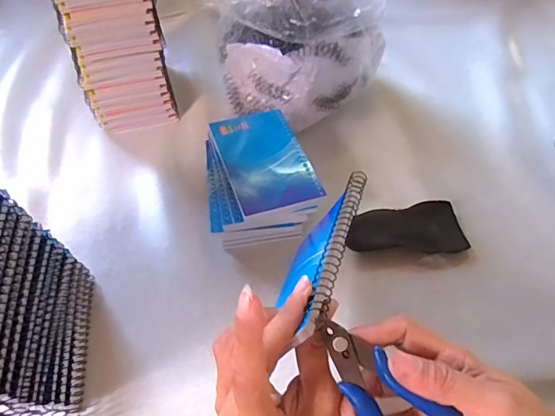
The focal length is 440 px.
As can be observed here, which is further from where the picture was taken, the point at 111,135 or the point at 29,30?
the point at 29,30

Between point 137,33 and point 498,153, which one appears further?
point 498,153

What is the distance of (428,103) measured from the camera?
594 mm

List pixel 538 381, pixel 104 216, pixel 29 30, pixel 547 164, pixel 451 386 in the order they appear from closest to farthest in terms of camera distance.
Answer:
pixel 451 386
pixel 538 381
pixel 104 216
pixel 547 164
pixel 29 30

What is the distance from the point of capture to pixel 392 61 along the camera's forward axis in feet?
2.136

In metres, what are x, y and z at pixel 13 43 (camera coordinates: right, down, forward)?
(-0.391, -0.244, 0.662)

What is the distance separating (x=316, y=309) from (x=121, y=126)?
0.402 meters

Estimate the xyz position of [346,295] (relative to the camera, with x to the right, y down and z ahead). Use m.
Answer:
(0.065, 0.083, 0.418)

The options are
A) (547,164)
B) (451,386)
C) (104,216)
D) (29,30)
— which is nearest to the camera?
(451,386)

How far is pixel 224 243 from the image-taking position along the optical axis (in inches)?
17.56

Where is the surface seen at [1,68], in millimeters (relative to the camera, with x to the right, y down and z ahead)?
(-390, -198, 629)

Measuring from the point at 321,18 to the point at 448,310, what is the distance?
0.944 feet

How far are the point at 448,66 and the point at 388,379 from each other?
52.5 cm

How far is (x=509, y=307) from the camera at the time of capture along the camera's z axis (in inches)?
16.29

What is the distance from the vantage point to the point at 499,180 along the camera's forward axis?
501 mm

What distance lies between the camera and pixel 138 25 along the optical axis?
0.465 metres

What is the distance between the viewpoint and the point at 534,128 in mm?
564

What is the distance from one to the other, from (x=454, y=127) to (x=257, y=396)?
1.510 feet

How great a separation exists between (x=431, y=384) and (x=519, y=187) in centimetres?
34.6

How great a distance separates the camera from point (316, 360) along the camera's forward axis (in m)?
0.249

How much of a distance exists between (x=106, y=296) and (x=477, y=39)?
61.9 centimetres

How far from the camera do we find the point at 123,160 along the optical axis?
1.715ft

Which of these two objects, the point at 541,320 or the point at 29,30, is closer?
the point at 541,320
